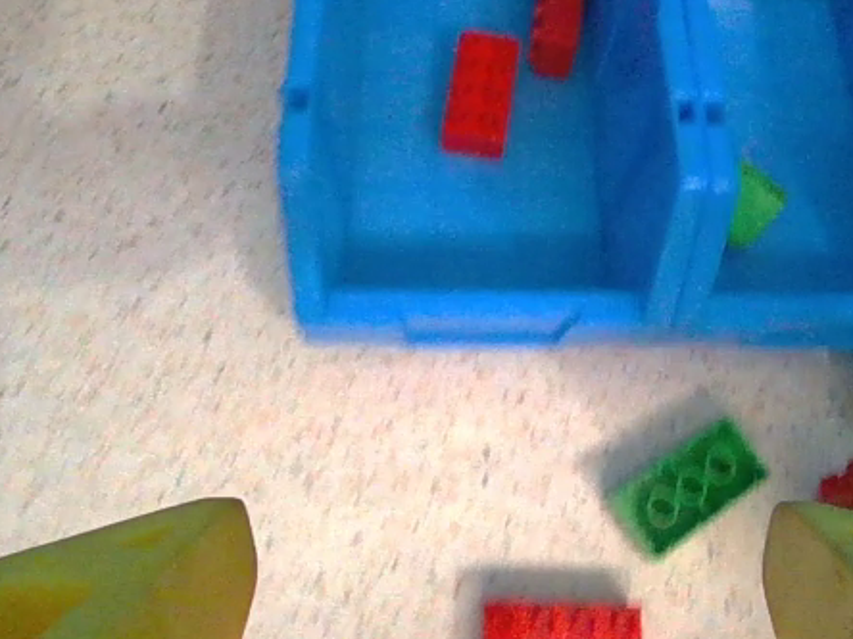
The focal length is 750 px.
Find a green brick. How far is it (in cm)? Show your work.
Pixel: (673, 497)
Edges: (626, 531), (748, 447)
Apparent size = √((748 - 626)² + (531 - 447)²) = 148 px
Real size ≈ 6.6 cm
Distance = focal length × real size / apparent size = 750 × 6.6 / 148 = 33.4 cm
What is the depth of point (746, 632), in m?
0.317
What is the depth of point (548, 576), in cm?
31.8
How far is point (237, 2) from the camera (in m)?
0.413
